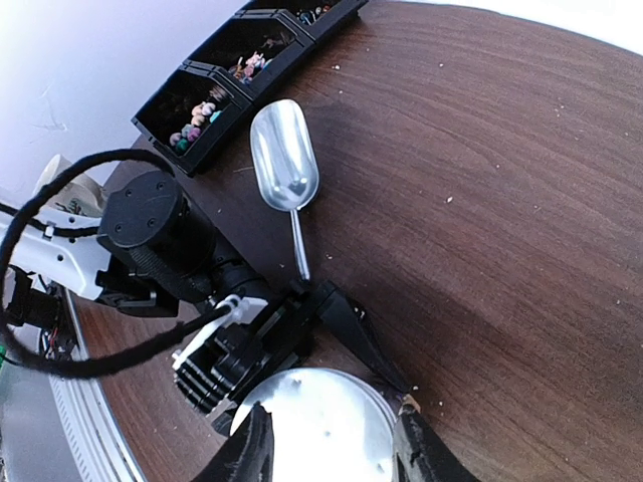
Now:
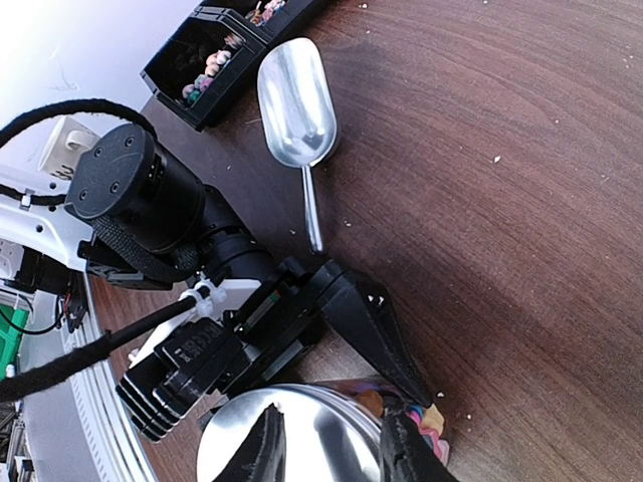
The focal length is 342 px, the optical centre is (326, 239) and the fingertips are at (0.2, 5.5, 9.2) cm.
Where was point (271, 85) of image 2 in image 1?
[262, 140]
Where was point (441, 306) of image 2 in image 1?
[410, 317]
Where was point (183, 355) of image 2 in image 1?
[229, 344]
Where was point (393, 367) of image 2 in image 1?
[377, 360]
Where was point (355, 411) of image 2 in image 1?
[363, 383]
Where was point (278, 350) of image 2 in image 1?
[283, 356]
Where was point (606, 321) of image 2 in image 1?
[544, 318]
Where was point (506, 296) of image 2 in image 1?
[462, 305]
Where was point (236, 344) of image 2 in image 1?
[262, 344]
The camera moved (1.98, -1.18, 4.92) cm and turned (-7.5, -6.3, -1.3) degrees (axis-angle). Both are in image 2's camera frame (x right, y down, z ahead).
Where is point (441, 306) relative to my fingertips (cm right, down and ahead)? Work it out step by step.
Match in image 1: (410, 317)
Lens distortion: small
Corrected for the turn = (410, 317) rotated by (7.5, 6.3, 1.3) degrees = (448, 275)
Shift in y = 275 - 306 = -31 px
Pixels from centre = 275 - 239 = 36 px
Depth = (focal length × move down - pixels from centre × move ahead) / shift = (342 × (-1.18) - 36 × 4.92) / (-31) = (-403.56 - 177.12) / (-31) = -580.68 / (-31) = 18.7 cm
Right of the camera ≈ 6.6 cm
Down from the camera ≈ 3.9 cm
From the fingertips = (right, down, depth) - fingertips = (6.6, 3.9, 18.7) - (0.2, 5.5, 9.2) = (6.4, -1.6, 9.5) cm
Is that point where the fingertips would close? no
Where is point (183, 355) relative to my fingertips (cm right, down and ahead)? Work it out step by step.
Match in image 1: (229, 344)
Lens distortion: too large to triangulate
Depth ≈ 10.1 cm
Right of the camera ≈ -4.7 cm
Down from the camera ≈ 3.8 cm
From the fingertips = (right, down, depth) - fingertips = (-4.7, 3.8, 10.1) - (0.2, 5.5, 9.2) = (-4.9, -1.7, 0.9) cm
Is that point where the fingertips would close? maybe
